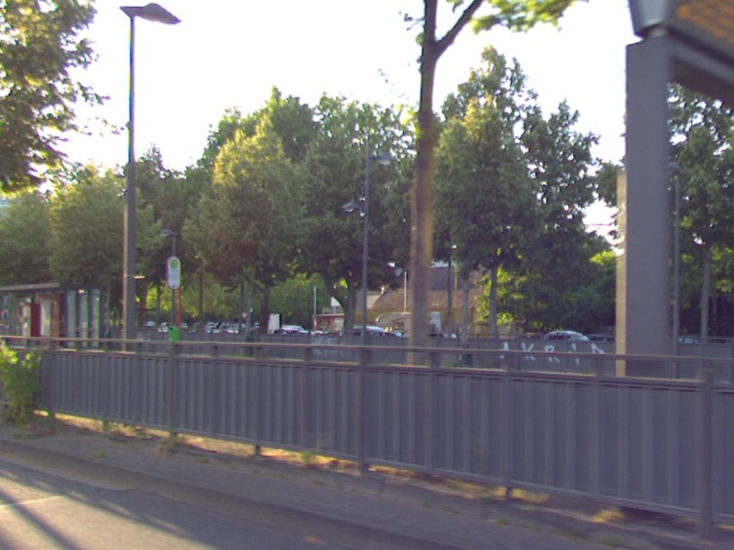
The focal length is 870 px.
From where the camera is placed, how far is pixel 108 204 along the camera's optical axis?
36.3m

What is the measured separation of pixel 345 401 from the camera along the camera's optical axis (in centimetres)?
670

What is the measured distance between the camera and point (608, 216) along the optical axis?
32.8 m

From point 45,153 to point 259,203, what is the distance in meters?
14.5

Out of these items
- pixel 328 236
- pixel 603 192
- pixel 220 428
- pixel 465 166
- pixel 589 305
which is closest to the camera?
pixel 220 428

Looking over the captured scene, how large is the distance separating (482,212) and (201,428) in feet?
48.2

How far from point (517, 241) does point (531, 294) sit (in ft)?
124

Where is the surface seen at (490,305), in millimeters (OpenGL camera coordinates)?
(8907, -2094, -61791)

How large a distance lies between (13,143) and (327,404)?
28.7ft

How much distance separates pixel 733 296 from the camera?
44.7 m

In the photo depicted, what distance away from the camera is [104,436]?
9611mm

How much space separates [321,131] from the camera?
5445 centimetres

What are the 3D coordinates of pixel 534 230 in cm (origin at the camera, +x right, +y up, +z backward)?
(429, 110, -2194)

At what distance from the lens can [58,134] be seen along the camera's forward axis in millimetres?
15403

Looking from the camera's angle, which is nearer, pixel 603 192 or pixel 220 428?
pixel 220 428

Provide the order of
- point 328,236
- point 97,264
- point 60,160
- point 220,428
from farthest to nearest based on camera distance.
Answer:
point 328,236 → point 97,264 → point 60,160 → point 220,428

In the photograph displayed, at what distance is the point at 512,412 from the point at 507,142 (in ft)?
56.5

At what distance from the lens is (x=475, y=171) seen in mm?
21612

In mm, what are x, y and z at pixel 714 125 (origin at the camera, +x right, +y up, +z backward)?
(11933, 5032, -28848)

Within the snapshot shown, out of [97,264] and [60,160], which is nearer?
[60,160]

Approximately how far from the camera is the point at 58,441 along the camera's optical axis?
9.76 m

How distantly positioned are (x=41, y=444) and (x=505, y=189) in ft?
45.4
